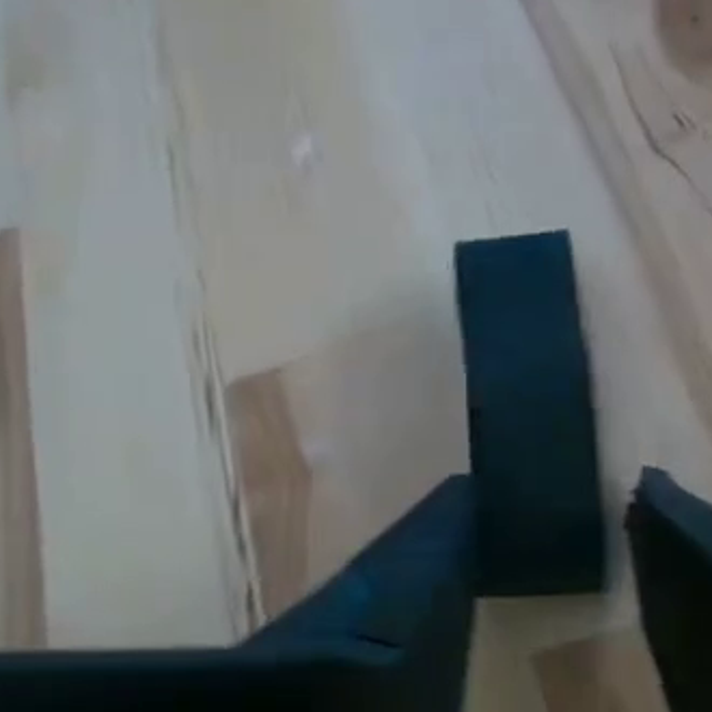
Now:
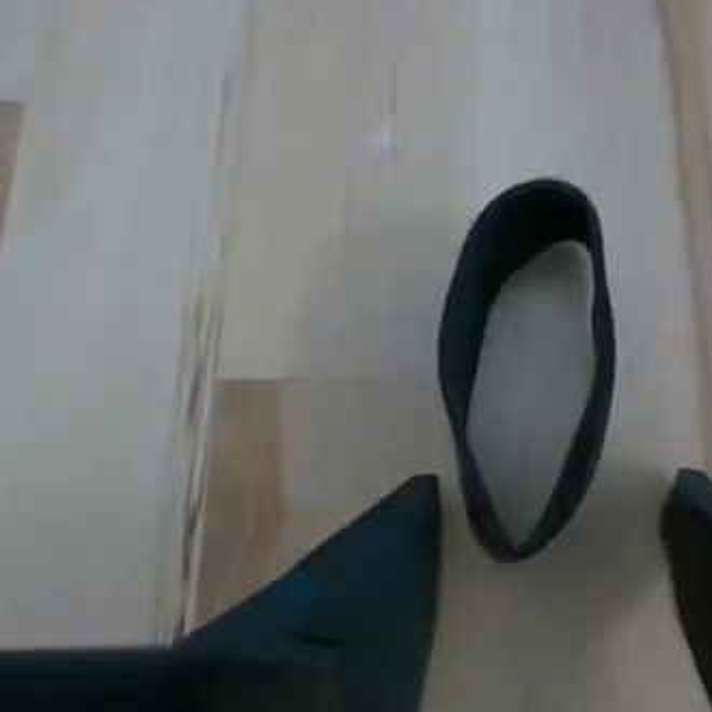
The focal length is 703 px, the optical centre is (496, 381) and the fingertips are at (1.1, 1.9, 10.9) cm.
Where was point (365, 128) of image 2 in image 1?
[287, 142]
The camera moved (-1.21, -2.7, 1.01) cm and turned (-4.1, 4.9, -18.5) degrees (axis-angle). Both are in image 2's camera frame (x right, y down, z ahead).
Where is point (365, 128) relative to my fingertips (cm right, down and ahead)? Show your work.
Same point in image 1: (287, 142)
Lens distortion: small
With the camera's turn undone = (287, 142) rotated by (4.1, -4.9, 18.5) degrees = (314, 11)
Parallax in y = 11 - 128 = -117 px
Pixels from centre = 11 - 381 = -370 px
Depth = (focal length * move down - pixels from centre * move ahead) / parallax = (703 * (-2.7) - (-370) * 1.01) / (-117) = (-1898.1 - (-373.7)) / (-117) = -1524.4 / (-117) = 13.0 cm
Right of the camera = (x - centre x) * depth / focal length = (365 - 496) * 13.0 / 703 = -2.4 cm
Down from the camera = (y - centre y) * depth / focal length = (128 - 381) * 13.0 / 703 = -4.7 cm
From the fingertips = (right, down, depth) - fingertips = (-2.4, -4.7, 13.0) - (1.1, 1.9, 10.9) = (-3.5, -6.6, 2.1) cm
Would closing now pinch that exact spot? no
